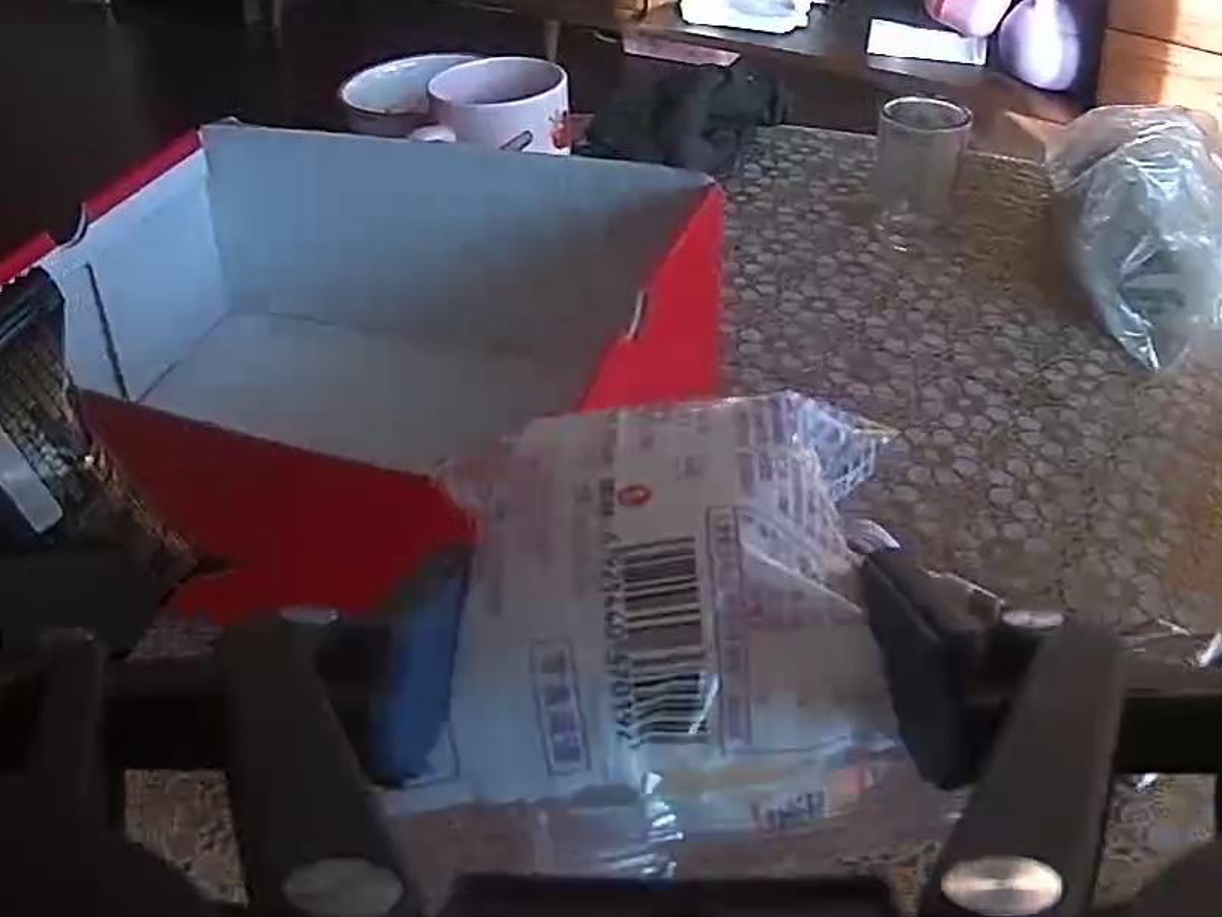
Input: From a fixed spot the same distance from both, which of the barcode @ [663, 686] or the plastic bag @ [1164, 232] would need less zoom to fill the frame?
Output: the plastic bag
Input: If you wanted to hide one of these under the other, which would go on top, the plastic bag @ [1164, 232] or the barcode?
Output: the plastic bag
